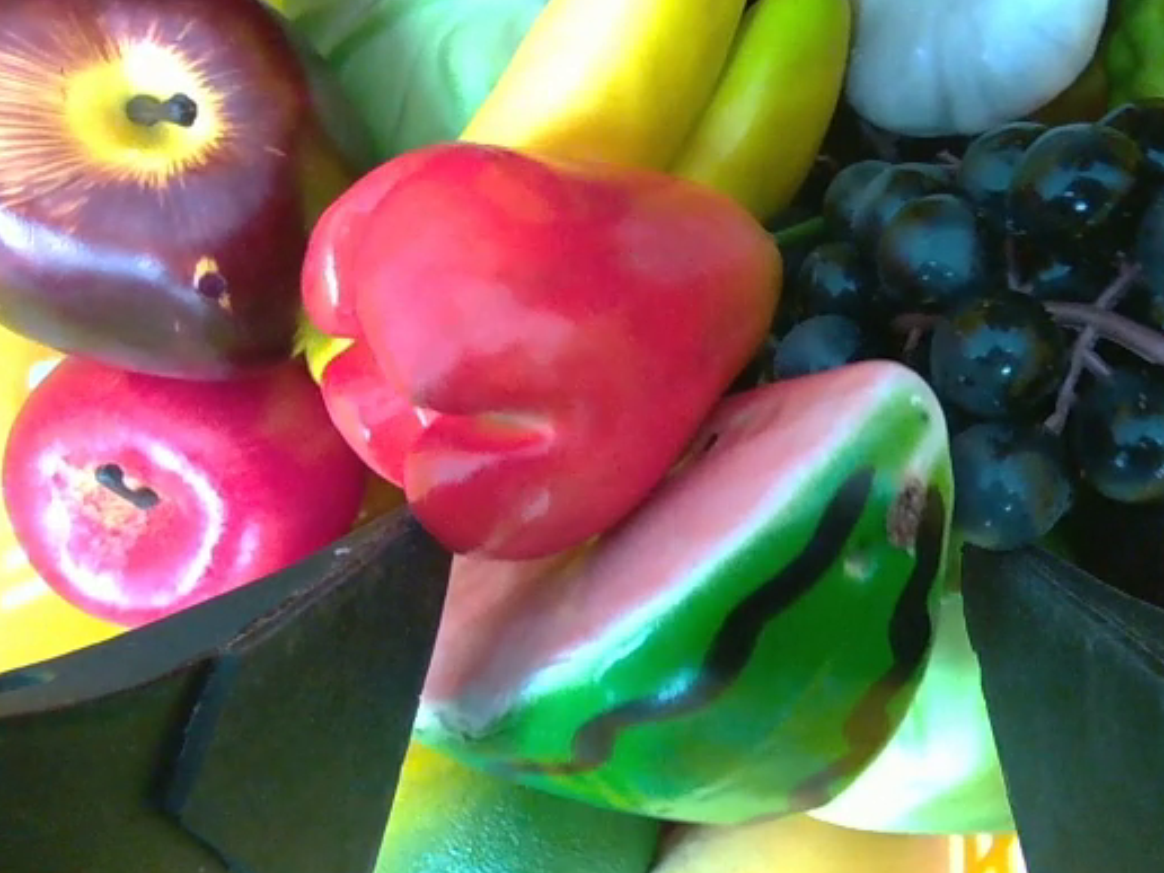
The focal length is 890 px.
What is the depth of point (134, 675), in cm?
7.6
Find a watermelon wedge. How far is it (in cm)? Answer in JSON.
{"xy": [709, 664], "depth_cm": 10.9}
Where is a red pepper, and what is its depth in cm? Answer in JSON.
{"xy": [549, 319], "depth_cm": 11.2}
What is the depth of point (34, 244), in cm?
14.1
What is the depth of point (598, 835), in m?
0.194
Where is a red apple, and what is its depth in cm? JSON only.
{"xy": [159, 492], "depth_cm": 20.0}
